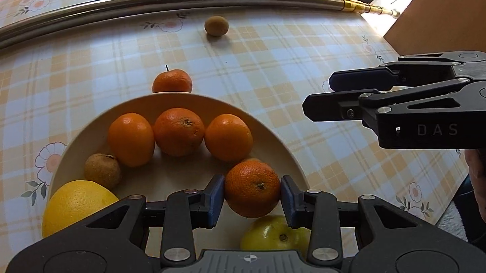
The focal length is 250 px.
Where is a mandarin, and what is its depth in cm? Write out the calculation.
Pixel: (252, 189)
Edges: (252, 158), (252, 218)
Size in the image = 218 - 158 = 60 px
True size ≈ 3.6 cm
Depth = focal length · true size / size in the image = 250 · 3.6 / 60 = 15.0 cm
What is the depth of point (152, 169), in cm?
18.5
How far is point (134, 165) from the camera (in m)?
0.169
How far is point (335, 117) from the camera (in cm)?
15.9
